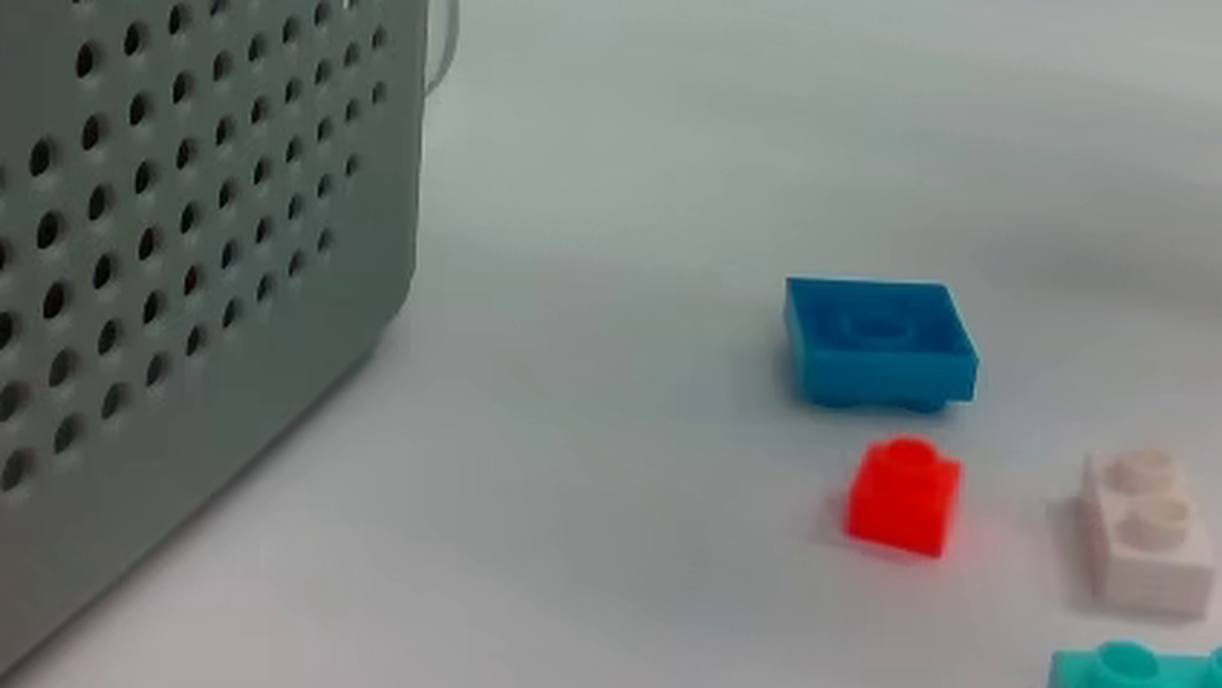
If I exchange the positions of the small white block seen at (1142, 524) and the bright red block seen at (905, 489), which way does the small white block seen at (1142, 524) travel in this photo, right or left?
Left

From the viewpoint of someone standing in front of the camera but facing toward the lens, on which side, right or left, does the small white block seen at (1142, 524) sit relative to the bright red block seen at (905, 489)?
Left

